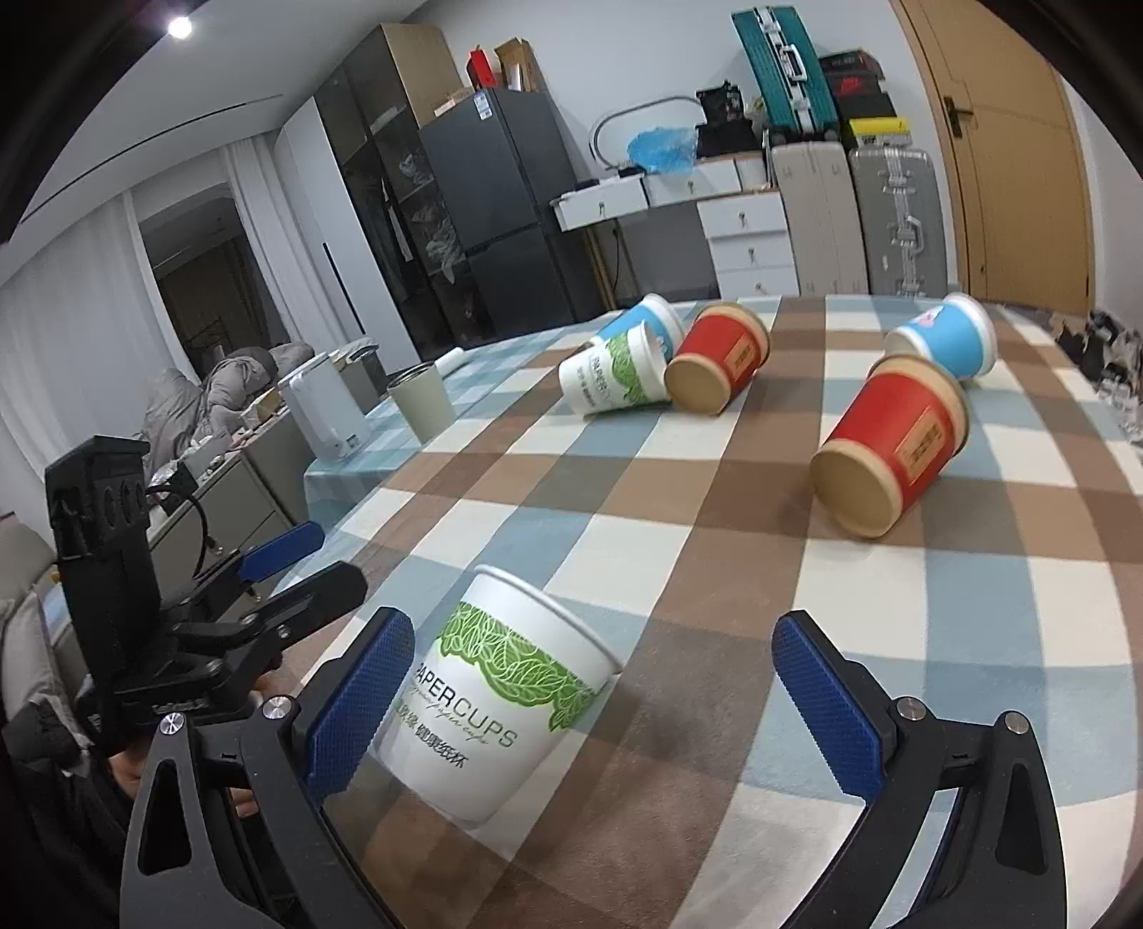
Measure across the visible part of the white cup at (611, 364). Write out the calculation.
Real size ≈ 6.2 cm
Opposite edges: (606, 341), (620, 408)
Size in the image = √((620 - 606)² + (408 - 341)²) = 68 px
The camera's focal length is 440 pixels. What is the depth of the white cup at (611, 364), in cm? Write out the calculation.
Depth = focal length · real size / size in the image = 440 · 6.2 / 68 = 40.1 cm
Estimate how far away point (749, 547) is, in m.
0.229
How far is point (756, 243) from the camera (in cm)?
157.4
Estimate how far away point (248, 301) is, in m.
3.052
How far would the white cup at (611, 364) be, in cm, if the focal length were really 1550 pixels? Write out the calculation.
Depth = focal length · real size / size in the image = 1550 · 6.2 / 68 = 141.3 cm
